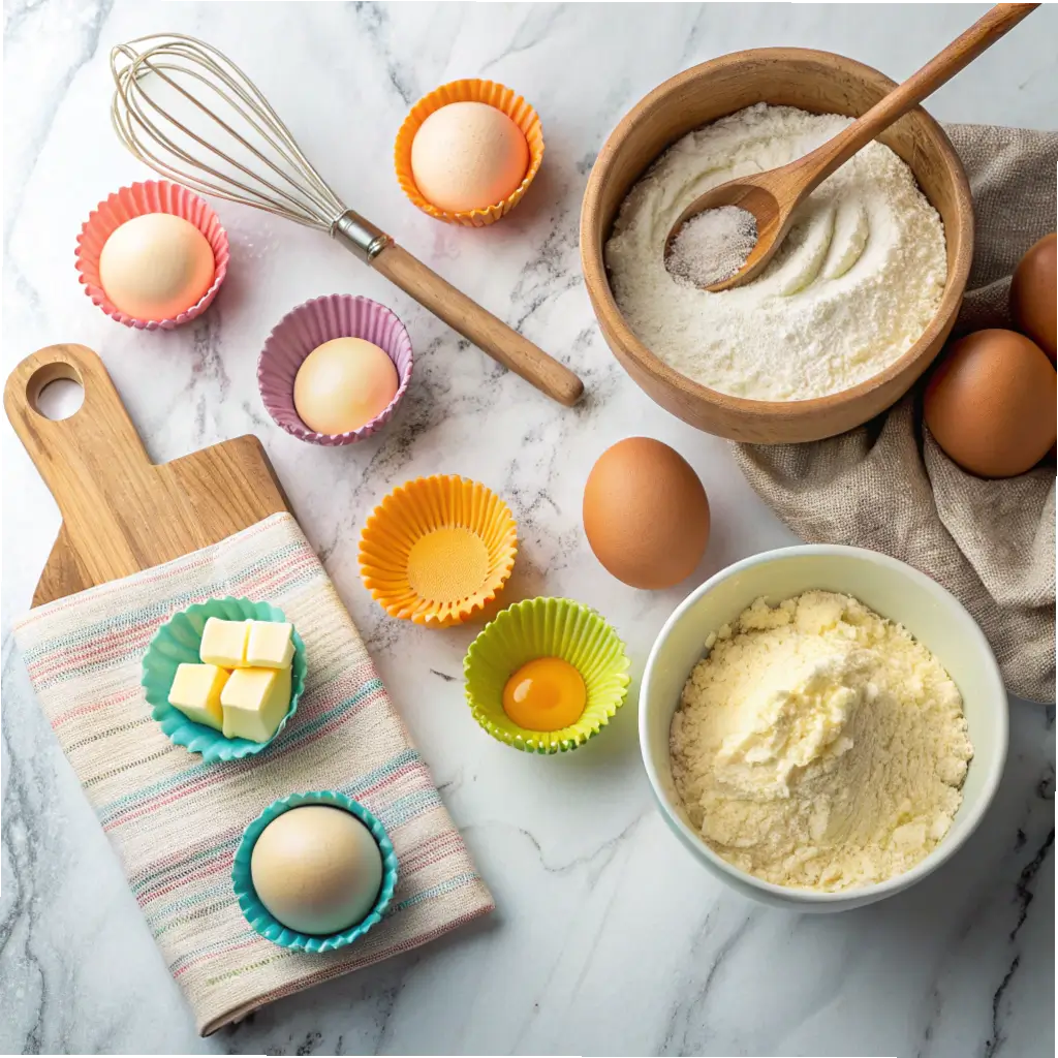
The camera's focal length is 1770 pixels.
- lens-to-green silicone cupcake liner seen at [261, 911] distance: 68.1 centimetres
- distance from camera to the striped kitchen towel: 70.7 centimetres
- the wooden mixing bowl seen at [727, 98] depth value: 70.2 centimetres
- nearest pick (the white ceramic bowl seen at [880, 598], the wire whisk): the white ceramic bowl
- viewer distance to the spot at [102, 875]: 72.2 centimetres
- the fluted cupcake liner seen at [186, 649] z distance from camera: 71.7 centimetres
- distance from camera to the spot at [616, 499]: 68.9 centimetres
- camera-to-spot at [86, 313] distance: 78.1 centimetres
